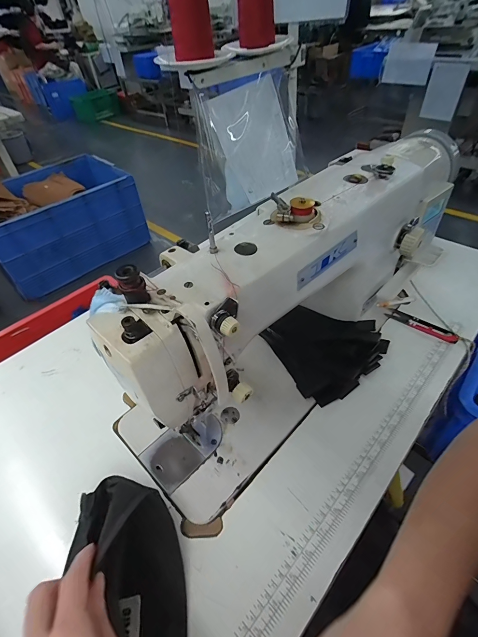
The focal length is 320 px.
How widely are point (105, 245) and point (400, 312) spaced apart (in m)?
1.95

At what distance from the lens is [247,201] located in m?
0.69

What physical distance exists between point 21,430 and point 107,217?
1794 mm

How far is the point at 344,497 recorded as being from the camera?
0.35 m

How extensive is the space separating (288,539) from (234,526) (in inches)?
2.17

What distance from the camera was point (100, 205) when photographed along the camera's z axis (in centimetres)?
195.0

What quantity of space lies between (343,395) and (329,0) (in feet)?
2.50

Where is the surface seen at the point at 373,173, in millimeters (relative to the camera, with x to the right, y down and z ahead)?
(162, -174, 388)

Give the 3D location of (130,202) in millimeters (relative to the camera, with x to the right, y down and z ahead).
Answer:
(-691, -734, 2044)

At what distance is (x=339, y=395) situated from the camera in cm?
42.5

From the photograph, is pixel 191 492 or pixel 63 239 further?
pixel 63 239

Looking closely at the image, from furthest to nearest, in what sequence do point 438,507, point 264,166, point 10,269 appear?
point 10,269 → point 264,166 → point 438,507

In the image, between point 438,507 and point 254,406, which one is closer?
point 438,507

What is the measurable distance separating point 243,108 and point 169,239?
1.69m

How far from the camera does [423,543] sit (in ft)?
0.81

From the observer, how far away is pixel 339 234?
0.34 m

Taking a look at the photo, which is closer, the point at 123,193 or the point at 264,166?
the point at 264,166

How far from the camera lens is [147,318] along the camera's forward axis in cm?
23.8

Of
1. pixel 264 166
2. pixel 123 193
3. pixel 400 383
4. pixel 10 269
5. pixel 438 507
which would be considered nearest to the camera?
pixel 438 507

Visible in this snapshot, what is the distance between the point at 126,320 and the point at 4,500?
1.063 feet

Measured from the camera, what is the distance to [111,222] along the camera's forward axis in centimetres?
201.6

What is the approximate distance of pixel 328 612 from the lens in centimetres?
39.6

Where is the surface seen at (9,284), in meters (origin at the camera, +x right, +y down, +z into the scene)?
(-1.354, -0.201, 1.898)
